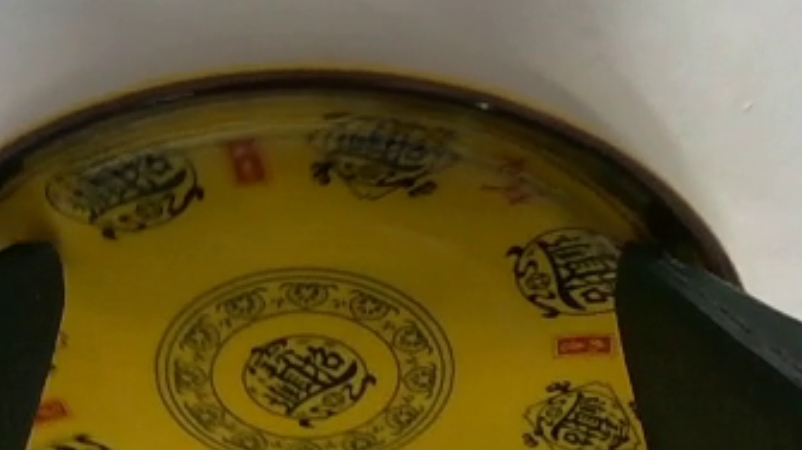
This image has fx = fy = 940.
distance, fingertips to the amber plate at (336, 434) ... 4 centimetres
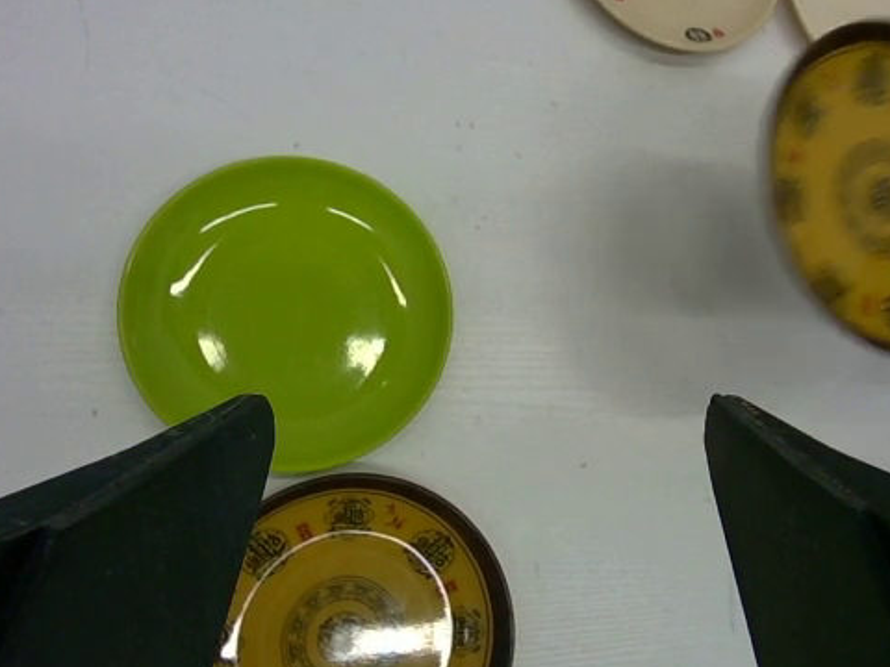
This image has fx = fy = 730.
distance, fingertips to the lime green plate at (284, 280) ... 23 centimetres
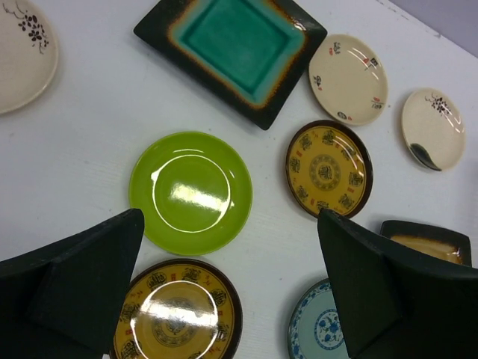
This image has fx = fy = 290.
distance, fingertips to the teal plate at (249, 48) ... 33 centimetres
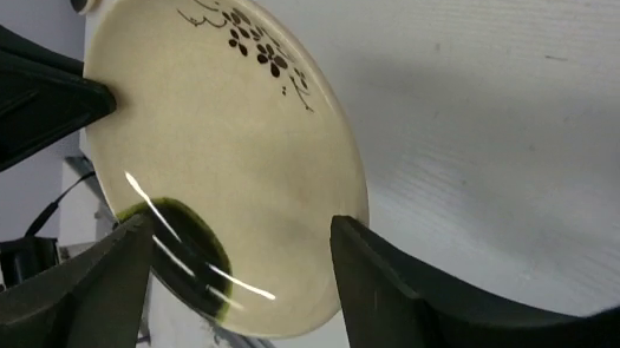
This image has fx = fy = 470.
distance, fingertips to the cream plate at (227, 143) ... 5 centimetres
